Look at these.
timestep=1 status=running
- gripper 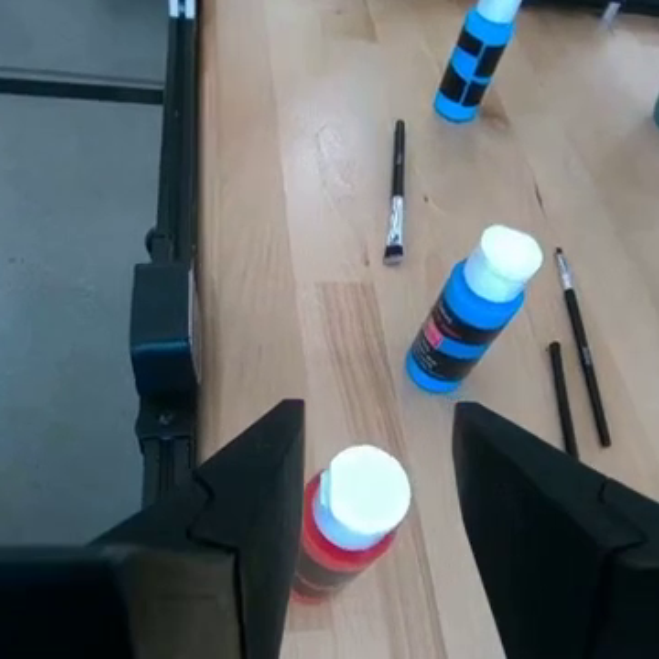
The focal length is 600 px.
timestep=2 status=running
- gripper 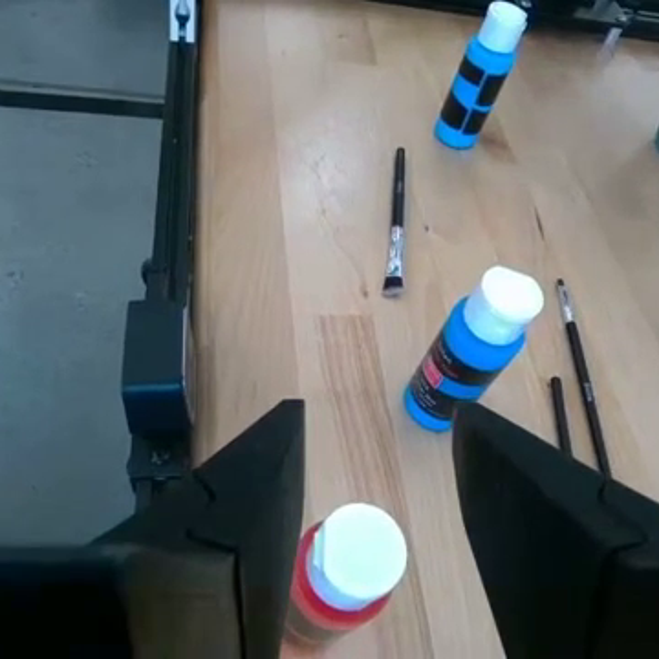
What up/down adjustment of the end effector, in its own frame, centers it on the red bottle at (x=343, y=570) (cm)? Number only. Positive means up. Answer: -6.7
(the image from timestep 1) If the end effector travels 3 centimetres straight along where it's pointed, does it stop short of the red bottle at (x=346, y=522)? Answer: yes
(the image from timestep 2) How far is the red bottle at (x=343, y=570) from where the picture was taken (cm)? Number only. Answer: 16.7
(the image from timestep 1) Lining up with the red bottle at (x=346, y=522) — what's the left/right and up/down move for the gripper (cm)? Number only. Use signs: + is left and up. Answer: [+0.6, -5.8]
